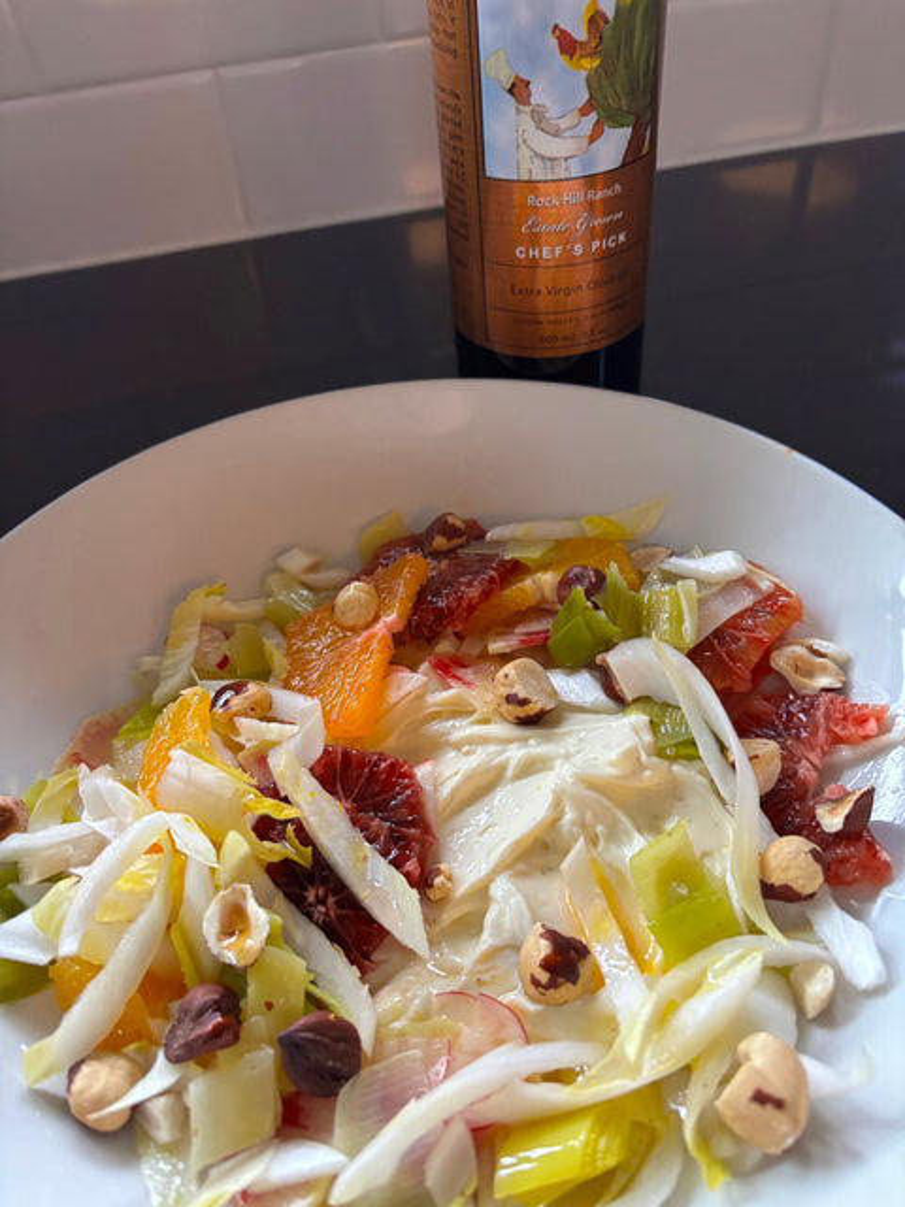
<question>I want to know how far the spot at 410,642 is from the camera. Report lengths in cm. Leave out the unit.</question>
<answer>34.2</answer>
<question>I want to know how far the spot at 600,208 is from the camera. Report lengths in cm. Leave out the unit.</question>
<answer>34.1</answer>
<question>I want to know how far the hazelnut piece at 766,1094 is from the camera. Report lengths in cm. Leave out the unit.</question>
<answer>24.8</answer>
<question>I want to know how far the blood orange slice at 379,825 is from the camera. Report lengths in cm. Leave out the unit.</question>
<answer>29.9</answer>
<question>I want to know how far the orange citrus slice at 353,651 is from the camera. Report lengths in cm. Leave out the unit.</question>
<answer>33.0</answer>
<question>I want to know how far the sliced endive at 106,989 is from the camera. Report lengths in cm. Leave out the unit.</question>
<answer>26.8</answer>
